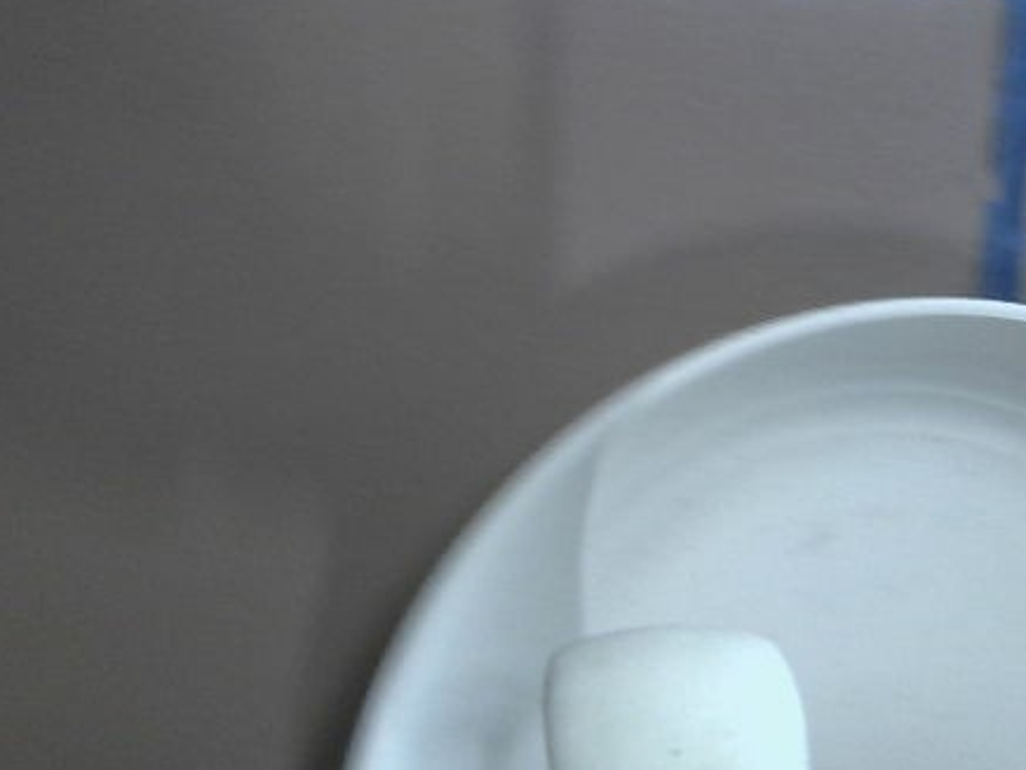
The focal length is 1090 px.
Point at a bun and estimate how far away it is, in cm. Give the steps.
Pixel: (675, 724)
Edges: (548, 723), (804, 723)
Apparent span = 804 - 548 = 256 px
Physical span ≈ 3.9 cm
Distance from the camera = focal length × physical span / apparent span = 1090 × 3.9 / 256 = 16.6 cm
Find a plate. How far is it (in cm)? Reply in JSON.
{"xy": [970, 510], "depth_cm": 22.7}
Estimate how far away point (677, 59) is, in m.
0.224
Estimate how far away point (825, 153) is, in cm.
22.8
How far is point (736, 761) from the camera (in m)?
0.155
